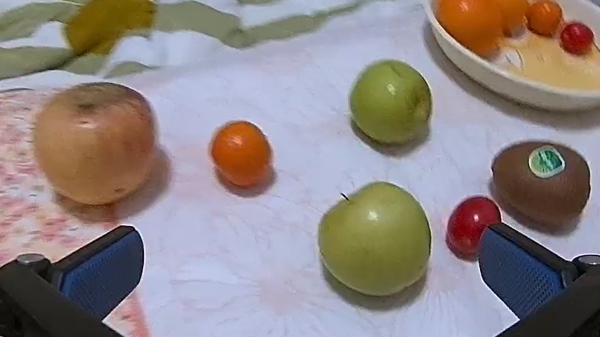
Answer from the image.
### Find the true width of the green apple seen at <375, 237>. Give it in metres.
0.052 m.

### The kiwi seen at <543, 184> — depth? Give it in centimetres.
27.5 cm.

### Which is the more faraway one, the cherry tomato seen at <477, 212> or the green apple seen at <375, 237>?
The cherry tomato.

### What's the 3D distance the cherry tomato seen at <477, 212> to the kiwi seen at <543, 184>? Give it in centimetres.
4.5 cm.

